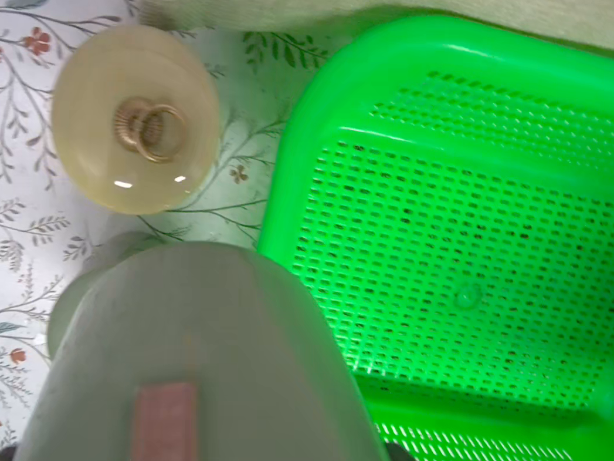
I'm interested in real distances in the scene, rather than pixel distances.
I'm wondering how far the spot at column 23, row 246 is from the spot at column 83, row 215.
Roughly 4.8 centimetres
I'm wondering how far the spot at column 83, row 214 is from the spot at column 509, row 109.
Roughly 27.0 centimetres
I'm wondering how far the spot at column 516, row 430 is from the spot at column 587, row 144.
Roughly 21.3 centimetres
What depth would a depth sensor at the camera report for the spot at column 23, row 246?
Roughly 23.8 centimetres
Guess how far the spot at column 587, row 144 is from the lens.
Roughly 30.3 centimetres
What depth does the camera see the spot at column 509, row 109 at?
Roughly 25.9 centimetres
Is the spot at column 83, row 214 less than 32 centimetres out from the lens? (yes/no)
Yes
